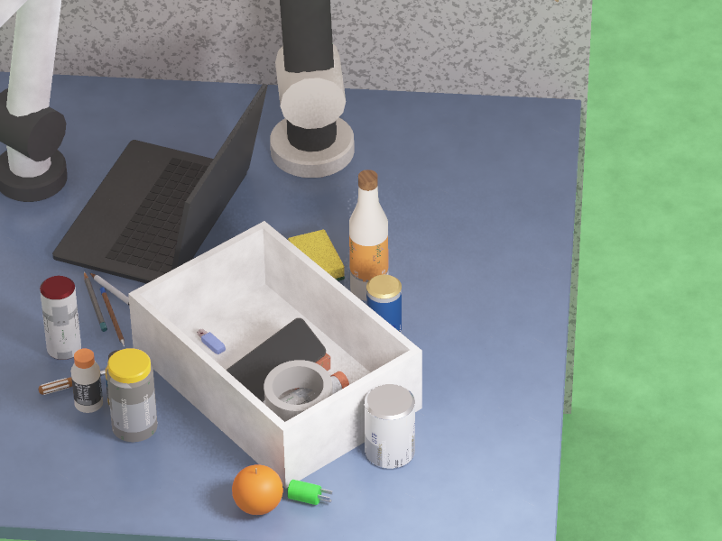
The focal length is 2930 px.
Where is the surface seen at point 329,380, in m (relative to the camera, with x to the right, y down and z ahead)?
(-0.046, 0.163, 4.314)

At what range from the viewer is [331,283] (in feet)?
14.564

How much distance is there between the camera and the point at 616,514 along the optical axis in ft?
17.268

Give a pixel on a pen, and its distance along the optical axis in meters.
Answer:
(112, 316), 4.557 meters

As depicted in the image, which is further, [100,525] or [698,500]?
[698,500]

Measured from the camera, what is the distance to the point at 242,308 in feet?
14.999

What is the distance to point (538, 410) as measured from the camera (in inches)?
173.28

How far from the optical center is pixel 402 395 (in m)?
4.273

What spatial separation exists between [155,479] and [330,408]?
0.929ft

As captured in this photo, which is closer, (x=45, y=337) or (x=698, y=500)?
(x=45, y=337)

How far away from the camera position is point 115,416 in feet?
14.208

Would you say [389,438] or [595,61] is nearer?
[389,438]

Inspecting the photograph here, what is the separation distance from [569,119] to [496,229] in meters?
0.307

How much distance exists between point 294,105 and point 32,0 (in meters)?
0.455

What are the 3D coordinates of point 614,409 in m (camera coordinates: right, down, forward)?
(0.472, 0.260, 5.461)

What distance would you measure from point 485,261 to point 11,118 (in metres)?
0.794

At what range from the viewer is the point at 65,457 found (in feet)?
14.240

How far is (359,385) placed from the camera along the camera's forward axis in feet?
14.025
